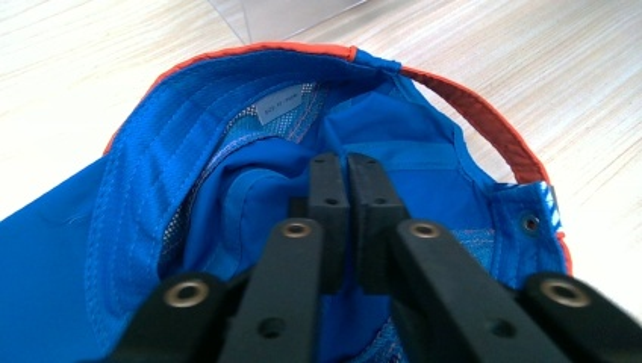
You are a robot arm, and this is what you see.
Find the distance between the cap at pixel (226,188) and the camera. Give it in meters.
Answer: Maybe 0.132 m.
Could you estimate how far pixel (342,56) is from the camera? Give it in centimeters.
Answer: 13.1 cm or so.
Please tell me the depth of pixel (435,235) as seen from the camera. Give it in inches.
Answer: It's about 2.9 in away.
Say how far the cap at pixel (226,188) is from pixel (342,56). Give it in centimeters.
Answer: About 7.0 cm.
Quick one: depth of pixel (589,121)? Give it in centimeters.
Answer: Pixel (589,121) sits about 18.1 cm away.
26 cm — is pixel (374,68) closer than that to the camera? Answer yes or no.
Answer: yes
